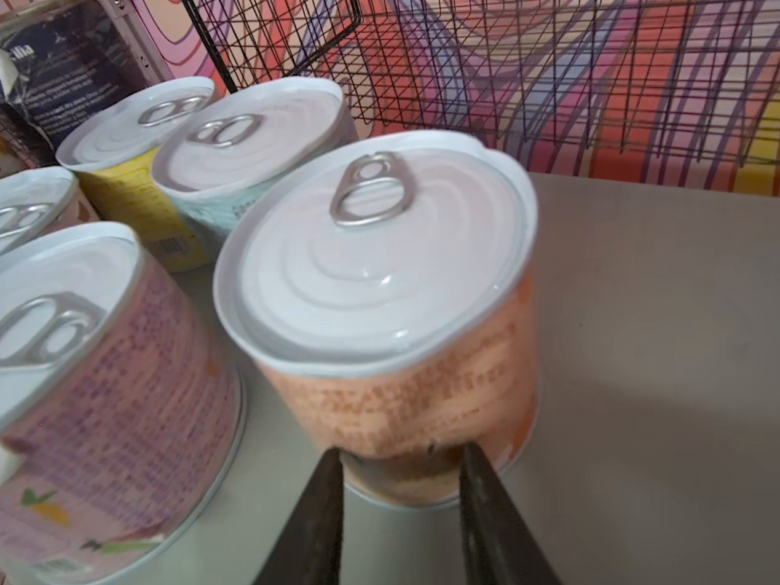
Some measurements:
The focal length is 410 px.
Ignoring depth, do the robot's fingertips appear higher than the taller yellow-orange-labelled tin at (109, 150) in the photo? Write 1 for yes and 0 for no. 0
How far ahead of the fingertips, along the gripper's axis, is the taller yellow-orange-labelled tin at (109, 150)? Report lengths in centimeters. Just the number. 11.8
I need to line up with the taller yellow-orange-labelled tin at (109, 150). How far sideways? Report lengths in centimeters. left by 12.3
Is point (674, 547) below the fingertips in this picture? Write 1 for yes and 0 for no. 1
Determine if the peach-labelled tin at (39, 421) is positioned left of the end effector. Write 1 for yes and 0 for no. 1
